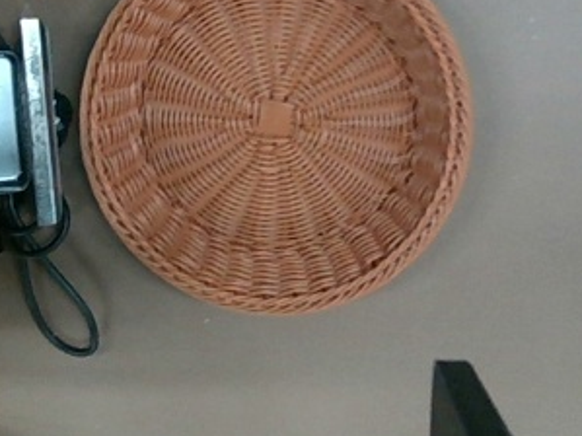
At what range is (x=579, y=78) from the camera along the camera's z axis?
598 millimetres

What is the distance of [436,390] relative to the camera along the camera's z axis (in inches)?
5.73

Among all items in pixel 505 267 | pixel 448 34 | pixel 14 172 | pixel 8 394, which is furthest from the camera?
pixel 8 394

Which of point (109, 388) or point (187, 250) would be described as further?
point (109, 388)

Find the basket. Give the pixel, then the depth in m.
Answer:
[277,117], 0.591 m

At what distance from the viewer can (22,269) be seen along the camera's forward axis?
64.8cm

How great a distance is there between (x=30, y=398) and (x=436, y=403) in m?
0.614

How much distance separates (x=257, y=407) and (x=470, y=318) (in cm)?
20.0

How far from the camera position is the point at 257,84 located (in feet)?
1.917

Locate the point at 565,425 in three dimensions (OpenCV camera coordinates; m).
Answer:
(0.237, 0.177, 0.681)

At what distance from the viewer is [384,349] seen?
666 mm

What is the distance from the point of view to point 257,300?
23.61 inches

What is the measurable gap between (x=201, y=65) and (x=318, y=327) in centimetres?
24.5

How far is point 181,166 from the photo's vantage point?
61.1 centimetres

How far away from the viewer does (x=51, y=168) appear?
548 millimetres

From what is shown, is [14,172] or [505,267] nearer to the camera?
[14,172]

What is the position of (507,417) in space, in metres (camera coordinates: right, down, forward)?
(0.186, 0.170, 0.681)

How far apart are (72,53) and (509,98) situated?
0.355 metres
